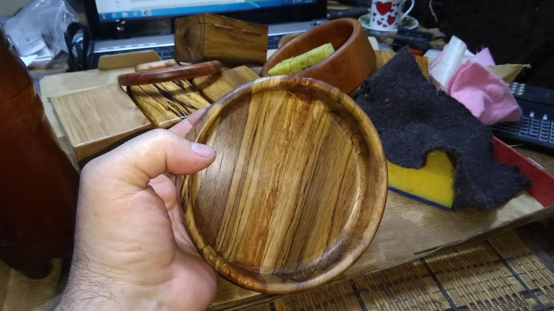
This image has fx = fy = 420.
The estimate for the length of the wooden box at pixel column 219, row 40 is 4.2 inches.
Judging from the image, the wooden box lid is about 4.1 inches long.
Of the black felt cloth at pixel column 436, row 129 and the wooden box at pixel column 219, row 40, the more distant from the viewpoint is the wooden box.
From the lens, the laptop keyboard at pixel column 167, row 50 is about 23.9 inches away.
